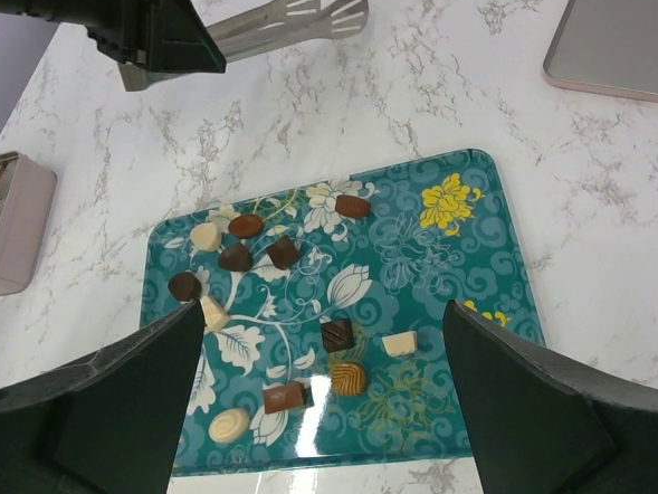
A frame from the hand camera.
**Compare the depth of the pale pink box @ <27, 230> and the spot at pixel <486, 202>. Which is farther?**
the pale pink box @ <27, 230>

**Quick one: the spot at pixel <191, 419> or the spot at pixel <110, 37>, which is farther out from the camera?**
the spot at pixel <191, 419>

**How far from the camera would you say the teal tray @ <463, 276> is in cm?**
38.3 cm

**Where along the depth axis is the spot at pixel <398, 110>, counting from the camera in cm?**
47.9 cm

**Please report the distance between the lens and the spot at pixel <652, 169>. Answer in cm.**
37.5 cm

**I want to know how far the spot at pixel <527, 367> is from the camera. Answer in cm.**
8.8 cm

